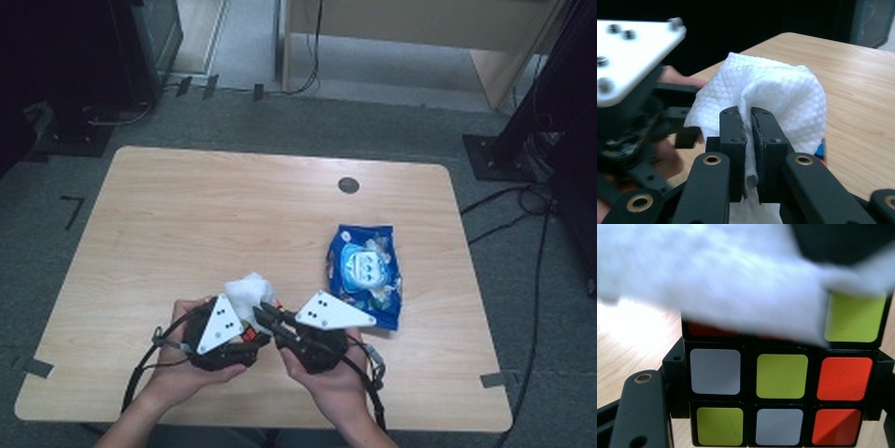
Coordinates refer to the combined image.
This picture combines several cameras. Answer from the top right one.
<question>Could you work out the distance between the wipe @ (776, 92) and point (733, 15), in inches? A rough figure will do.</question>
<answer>Around 49 in, point to point.</answer>
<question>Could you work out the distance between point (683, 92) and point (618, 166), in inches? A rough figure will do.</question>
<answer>Around 3 in, point to point.</answer>
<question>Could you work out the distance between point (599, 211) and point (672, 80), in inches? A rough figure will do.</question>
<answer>Around 4 in, point to point.</answer>
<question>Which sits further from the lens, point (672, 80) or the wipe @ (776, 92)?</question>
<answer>Point (672, 80) is the farther one.</answer>
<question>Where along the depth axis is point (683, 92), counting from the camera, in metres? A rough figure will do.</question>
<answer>The camera is 0.15 m from point (683, 92).</answer>
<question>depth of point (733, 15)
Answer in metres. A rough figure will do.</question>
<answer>Its depth is about 1.25 m.</answer>
